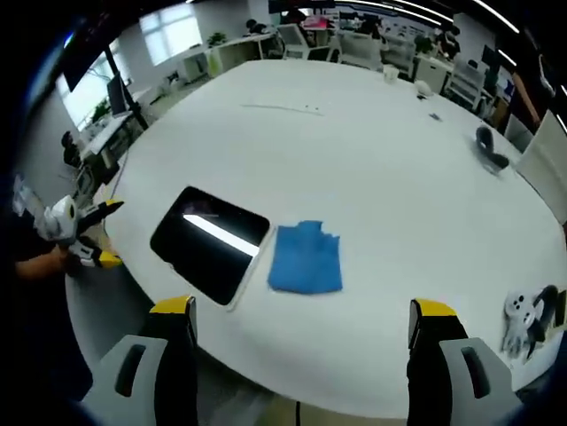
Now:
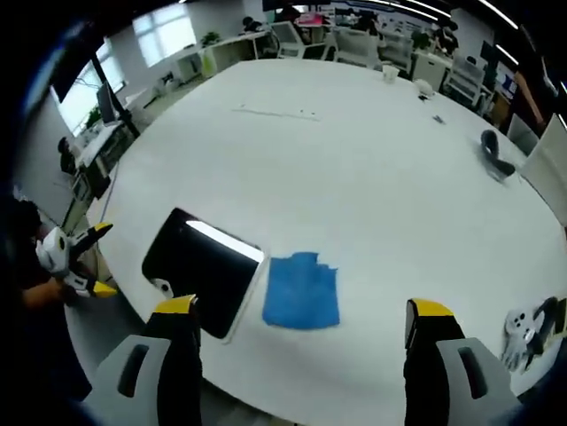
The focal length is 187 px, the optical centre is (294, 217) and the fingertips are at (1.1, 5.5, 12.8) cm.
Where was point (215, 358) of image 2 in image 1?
[218, 329]
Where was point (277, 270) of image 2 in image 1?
[284, 237]
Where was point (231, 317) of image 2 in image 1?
[236, 285]
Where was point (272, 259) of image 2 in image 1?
[279, 228]
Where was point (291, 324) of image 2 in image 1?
[296, 289]
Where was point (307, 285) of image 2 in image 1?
[312, 252]
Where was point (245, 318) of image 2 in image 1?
[251, 285]
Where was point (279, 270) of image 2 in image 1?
[286, 237]
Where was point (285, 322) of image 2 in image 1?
[290, 287]
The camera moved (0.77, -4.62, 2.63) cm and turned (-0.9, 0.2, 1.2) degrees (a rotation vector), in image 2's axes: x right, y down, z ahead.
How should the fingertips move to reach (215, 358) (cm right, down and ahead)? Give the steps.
Same point in image 1: (218, 329)
Lens distortion: too large to triangulate
Depth ≈ 20.4 cm
Right of the camera ≈ -12.0 cm
Down from the camera ≈ 21.5 cm
Offset = (right, down, depth) - fingertips = (-12.0, 21.5, 20.4) - (1.1, 5.5, 12.8) = (-13.1, 16.0, 7.6) cm
Between the fingers? no
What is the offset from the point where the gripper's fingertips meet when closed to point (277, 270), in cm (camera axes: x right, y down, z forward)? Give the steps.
Same point in image 1: (284, 237)
Lens distortion: small
With the camera's turn undone = (284, 237) rotated by (0.9, -0.2, -1.2) degrees = (284, 234)
Parallax in y = 234 - 270 = -36 px
Pixels from centre = 234 - 217 = 17 px
Depth = (focal length * move down - pixels from centre * move ahead) / parallax = (187 * (-4.62) - 17 * 2.63) / (-36) = (-863.94 - 44.71) / (-36) = -908.65 / (-36) = 25.2 cm
Right of the camera ≈ -2.4 cm
Down from the camera ≈ 7.4 cm
Offset = (right, down, depth) - fingertips = (-2.4, 7.4, 25.2) - (1.1, 5.5, 12.8) = (-3.5, 1.9, 12.4) cm
Between the fingers? no
